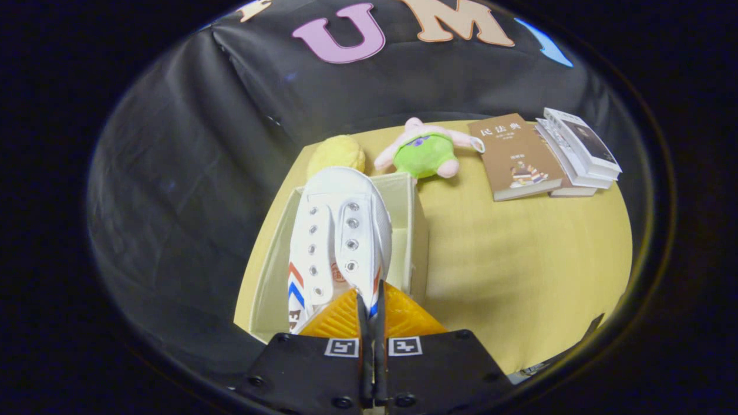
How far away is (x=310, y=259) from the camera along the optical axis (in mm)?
136

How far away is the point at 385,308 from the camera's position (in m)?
0.102

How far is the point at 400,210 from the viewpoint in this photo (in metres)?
0.302

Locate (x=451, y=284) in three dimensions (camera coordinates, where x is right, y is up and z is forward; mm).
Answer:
(144, -155, 290)

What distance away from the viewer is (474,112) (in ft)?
1.853

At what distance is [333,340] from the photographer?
65 mm

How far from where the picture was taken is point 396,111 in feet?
2.149

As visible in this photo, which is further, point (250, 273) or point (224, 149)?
point (224, 149)

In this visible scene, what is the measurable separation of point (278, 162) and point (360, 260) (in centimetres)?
84.8

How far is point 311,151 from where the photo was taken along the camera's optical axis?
2.265ft

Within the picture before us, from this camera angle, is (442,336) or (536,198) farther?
(536,198)

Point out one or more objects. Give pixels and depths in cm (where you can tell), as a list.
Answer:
- open cream storage box (417, 229)
- white lace-less canvas shoe (339, 235)
- yellow plush ball (336, 154): 45.7 cm
- yellow table (521, 259): 25.9 cm
- pink-and-green plush toy (424, 151): 35.2 cm
- brown book (512, 157): 32.1 cm

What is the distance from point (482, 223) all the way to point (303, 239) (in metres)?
0.329

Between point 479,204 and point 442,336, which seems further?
point 479,204

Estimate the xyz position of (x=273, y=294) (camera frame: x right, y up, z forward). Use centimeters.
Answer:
(-14.9, -15.2, 24.3)

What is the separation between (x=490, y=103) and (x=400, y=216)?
635mm

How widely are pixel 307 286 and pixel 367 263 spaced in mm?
50

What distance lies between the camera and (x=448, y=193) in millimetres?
391
